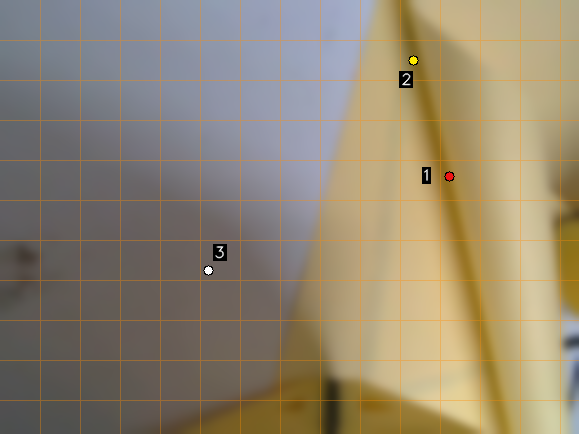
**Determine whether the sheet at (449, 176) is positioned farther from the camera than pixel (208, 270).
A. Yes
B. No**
A.

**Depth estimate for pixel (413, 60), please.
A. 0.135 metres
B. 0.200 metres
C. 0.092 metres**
C.

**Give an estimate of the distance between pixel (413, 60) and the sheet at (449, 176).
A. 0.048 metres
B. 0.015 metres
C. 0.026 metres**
C.

